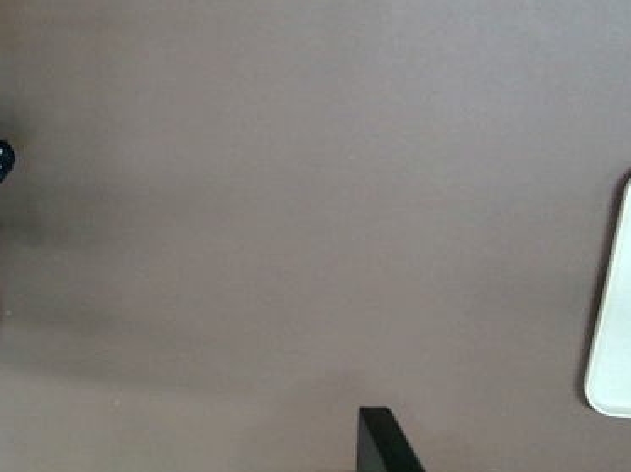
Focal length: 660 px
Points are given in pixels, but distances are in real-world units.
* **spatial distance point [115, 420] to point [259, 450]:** 15 cm
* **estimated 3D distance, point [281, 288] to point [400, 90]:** 22 cm
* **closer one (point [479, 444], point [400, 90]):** point [400, 90]
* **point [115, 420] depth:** 67 cm
